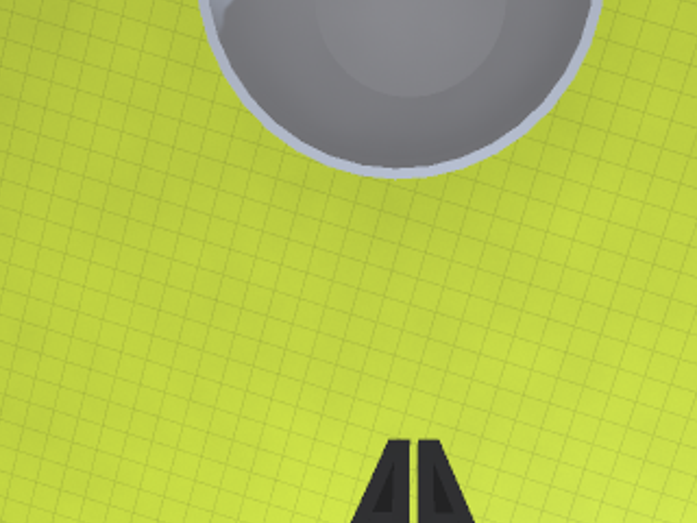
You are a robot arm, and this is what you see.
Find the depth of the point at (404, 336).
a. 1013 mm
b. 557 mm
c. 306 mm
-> c.
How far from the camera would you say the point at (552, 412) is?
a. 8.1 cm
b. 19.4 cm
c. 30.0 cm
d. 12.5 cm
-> c.
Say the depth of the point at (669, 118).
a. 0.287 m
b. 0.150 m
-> a.
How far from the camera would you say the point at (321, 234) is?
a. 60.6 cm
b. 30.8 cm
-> b.
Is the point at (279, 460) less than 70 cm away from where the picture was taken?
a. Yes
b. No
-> a.
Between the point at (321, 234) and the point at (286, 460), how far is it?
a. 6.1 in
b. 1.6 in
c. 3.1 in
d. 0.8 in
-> c.
